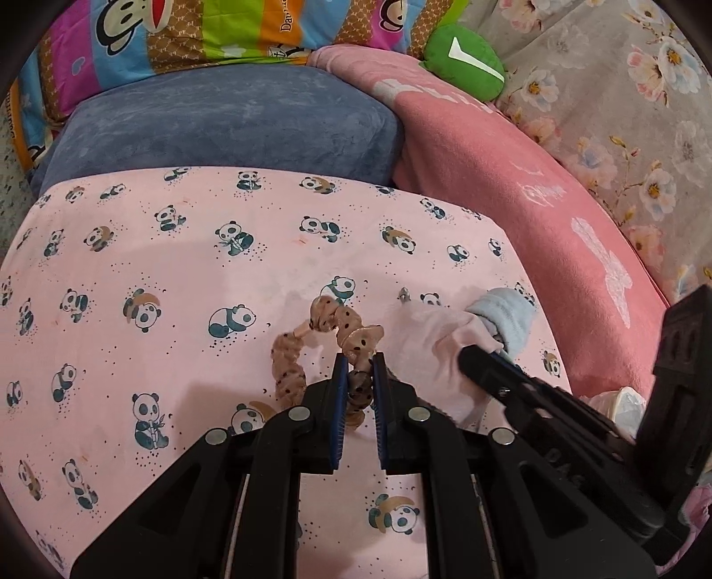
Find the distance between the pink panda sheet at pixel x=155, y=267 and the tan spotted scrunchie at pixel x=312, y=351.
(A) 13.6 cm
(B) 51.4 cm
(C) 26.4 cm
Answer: A
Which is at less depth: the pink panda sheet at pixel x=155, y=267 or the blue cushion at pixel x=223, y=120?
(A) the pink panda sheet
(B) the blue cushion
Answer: A
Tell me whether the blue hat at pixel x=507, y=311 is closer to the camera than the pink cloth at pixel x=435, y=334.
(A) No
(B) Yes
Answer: A
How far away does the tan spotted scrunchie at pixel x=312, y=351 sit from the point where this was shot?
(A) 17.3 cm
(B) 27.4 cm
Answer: A
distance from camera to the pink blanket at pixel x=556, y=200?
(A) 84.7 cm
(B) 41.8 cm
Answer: B
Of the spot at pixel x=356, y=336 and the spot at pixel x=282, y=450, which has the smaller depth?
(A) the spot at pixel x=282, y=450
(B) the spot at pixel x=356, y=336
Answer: A
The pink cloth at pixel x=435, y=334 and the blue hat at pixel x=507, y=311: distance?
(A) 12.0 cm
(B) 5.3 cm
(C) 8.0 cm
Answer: C
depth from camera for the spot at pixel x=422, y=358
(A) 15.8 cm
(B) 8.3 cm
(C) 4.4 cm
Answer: A
